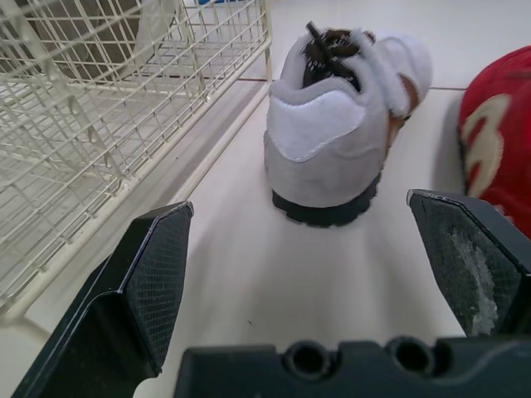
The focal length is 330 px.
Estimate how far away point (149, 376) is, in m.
0.070
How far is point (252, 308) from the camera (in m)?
0.137
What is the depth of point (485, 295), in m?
0.068
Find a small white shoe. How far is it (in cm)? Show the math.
Location: (344, 158)
Opposite edges: (271, 86), (388, 147)
Size in the image = sqrt((388 - 271)**2 + (147 - 86)**2) = 132 px
Physical size ~ 6.0 cm
Distance from the camera = focal length * physical size / size in the image = 330 * 6.0 / 132 = 15.0 cm
